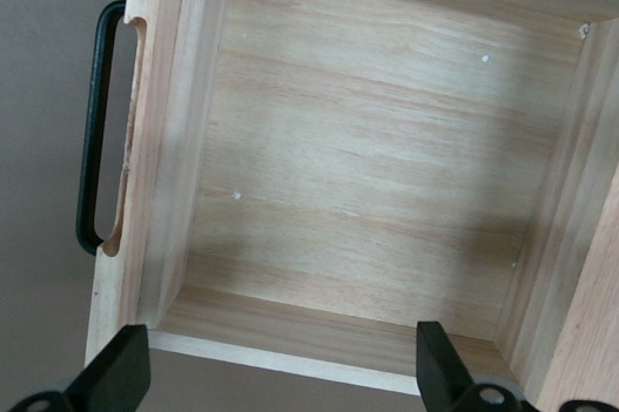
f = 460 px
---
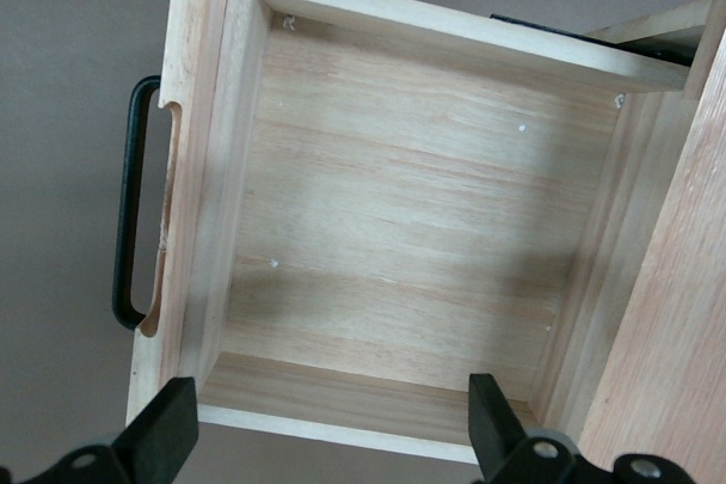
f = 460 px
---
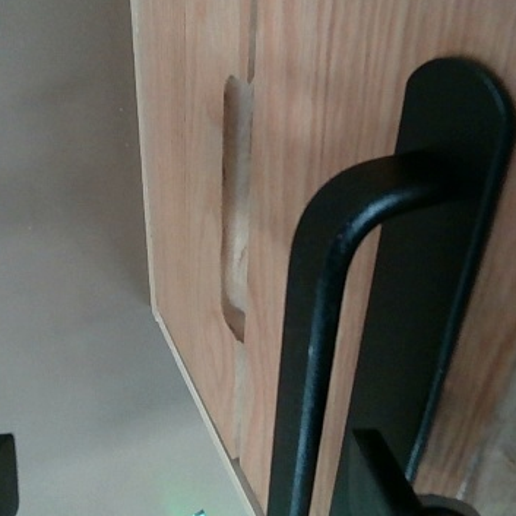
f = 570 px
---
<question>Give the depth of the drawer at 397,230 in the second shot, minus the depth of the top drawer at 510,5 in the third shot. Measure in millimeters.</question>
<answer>259</answer>
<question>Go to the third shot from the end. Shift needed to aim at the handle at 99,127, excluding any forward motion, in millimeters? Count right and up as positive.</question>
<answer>(-125, 53)</answer>
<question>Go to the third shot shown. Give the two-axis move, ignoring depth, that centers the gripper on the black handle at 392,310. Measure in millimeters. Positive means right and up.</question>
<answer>(54, 36)</answer>
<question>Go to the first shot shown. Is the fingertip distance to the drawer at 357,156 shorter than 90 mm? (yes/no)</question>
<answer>no</answer>
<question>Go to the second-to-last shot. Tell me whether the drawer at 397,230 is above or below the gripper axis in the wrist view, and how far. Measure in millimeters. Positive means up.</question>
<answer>6</answer>
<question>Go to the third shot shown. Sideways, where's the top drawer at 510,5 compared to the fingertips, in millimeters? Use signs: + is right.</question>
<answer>62</answer>
